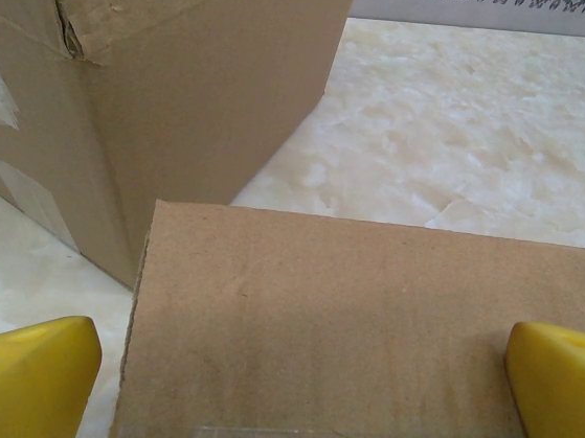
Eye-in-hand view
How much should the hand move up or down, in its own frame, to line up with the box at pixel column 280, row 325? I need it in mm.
10mm up.
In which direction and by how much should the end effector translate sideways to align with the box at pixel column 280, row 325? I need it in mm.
Should be 4mm to the left.
